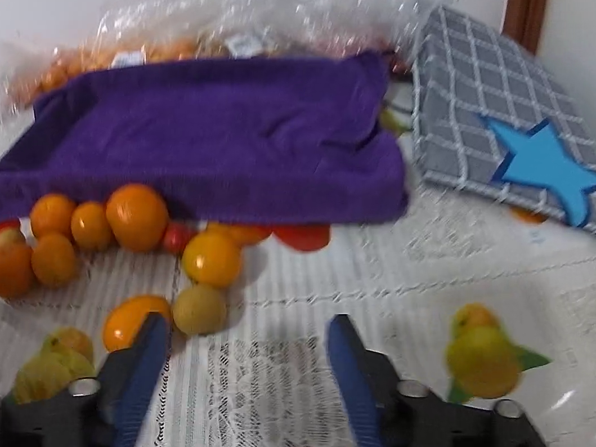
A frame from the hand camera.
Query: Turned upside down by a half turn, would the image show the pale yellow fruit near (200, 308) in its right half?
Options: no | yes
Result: yes
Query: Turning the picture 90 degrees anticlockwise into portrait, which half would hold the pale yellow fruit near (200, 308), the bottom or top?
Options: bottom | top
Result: bottom
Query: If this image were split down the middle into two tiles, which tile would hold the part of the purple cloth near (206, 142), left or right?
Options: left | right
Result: left
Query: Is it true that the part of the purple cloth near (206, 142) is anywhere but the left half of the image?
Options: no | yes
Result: no
